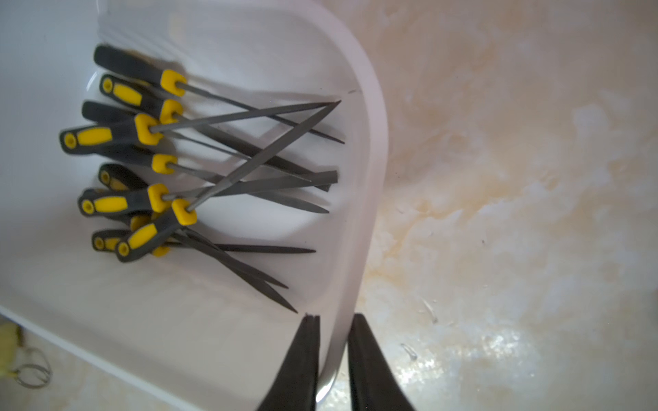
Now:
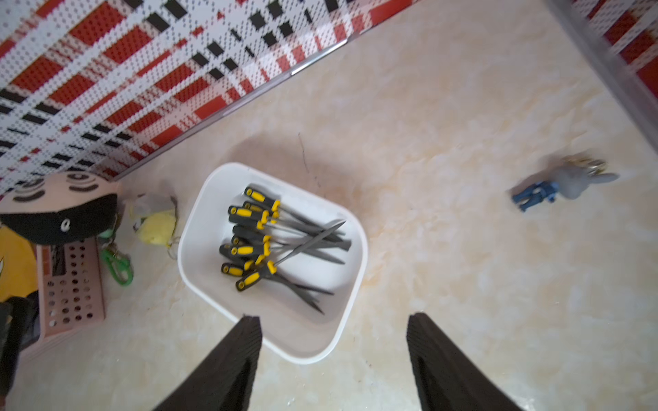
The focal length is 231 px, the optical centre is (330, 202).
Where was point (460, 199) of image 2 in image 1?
[543, 298]
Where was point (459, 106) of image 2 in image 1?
[549, 57]
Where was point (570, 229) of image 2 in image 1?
out of view
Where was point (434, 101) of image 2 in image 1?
[478, 46]
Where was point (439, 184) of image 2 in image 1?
[495, 263]
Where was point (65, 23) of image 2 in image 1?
out of view
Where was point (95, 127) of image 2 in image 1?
out of view
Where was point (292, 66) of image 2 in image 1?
out of view
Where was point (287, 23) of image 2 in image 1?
out of view
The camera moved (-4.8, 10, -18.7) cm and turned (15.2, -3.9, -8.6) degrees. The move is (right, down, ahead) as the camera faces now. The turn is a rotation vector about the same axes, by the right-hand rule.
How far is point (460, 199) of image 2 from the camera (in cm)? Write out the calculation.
Same point in image 1: (543, 298)
Lens distortion: small
Corrected for the turn = (543, 298) rotated by (-15.2, 3.9, 8.6) degrees = (595, 437)
Shift in y = 437 - 199 = 238 px
Pixels from centre = 437 - 202 = 235 px
Depth = (focal length × move down - pixels from centre × move ahead) / shift = (231 × 10 - 235 × (-18.7)) / 238 = (2310 - (-4394.5)) / 238 = 6704.5 / 238 = 28.2 cm
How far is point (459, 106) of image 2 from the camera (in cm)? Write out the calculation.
Same point in image 1: (549, 57)
Lens distortion: small, but non-square pixels can throw off triangulation
Depth ≈ 30.4 cm
